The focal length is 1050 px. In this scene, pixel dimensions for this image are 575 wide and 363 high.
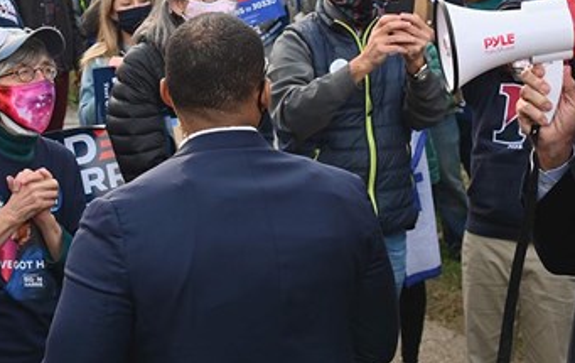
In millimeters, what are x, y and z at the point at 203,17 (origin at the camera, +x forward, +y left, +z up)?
(2610, 212, 412)

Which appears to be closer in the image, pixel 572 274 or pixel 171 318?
pixel 171 318

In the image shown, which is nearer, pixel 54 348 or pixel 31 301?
pixel 54 348

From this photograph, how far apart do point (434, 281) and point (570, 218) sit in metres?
4.62

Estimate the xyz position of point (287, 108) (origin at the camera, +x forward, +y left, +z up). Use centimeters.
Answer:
(408, 0, 28)

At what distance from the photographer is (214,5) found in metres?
4.45

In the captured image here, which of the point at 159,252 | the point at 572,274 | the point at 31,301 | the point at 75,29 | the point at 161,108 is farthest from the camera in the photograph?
the point at 75,29

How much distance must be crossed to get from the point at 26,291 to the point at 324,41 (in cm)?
166

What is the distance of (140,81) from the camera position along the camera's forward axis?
4162 millimetres

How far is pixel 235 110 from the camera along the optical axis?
8.26 ft

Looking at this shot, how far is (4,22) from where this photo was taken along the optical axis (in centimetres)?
611

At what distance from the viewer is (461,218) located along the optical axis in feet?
24.6

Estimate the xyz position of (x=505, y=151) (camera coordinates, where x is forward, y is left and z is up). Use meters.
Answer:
(4.69, -0.96, 0.14)

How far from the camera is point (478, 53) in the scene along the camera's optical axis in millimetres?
2907

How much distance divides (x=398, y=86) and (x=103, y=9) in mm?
1778

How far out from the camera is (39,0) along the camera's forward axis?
815cm

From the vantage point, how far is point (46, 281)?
360 cm

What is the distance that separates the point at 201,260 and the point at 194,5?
2.27m

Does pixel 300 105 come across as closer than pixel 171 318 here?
No

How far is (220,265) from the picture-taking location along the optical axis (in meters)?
2.33

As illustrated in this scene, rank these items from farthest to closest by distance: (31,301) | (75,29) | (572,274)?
(75,29) → (31,301) → (572,274)

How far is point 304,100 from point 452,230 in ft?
12.3

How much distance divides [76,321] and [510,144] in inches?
111
